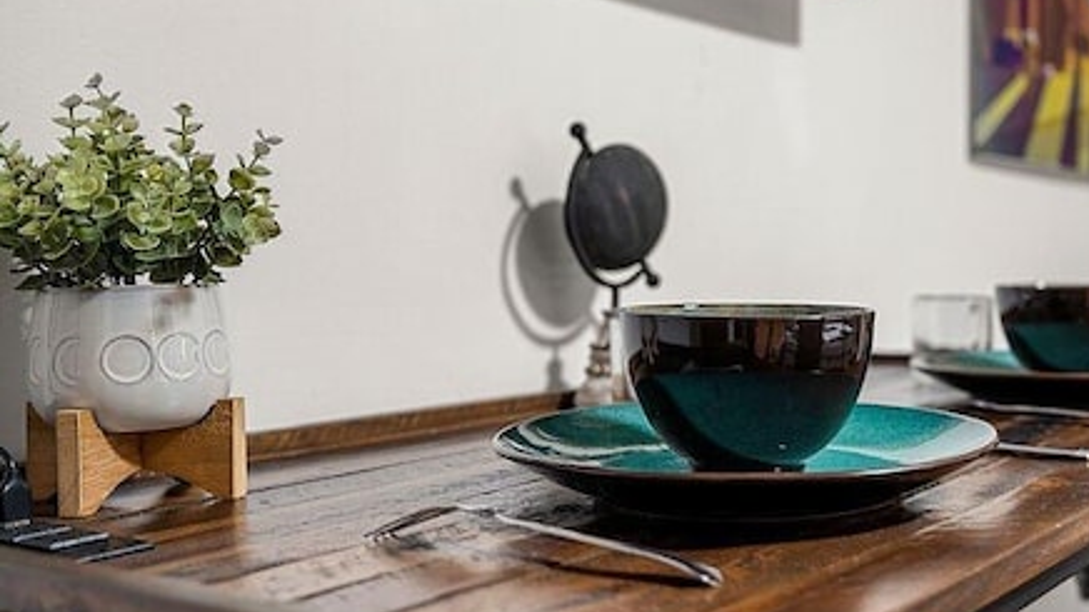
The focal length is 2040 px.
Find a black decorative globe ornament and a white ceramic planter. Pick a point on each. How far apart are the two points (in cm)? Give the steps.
Black decorative globe ornament: at (613, 238), depth ≈ 160.0 cm
White ceramic planter: at (126, 353), depth ≈ 110.5 cm
Difference across the image ≈ 23.3 cm
Depth difference = 160.0 − 110.5 = 49.5 cm
Total distance = √(difference across the image² + depth difference²) = √(23.3² + 49.5²) = 54.7 cm
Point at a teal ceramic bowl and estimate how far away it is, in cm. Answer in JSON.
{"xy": [745, 378], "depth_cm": 103.9}
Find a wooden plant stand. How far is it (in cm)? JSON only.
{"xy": [128, 455], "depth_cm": 112.9}
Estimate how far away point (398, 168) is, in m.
1.484
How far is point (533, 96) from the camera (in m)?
1.628
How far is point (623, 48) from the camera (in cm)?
174.2
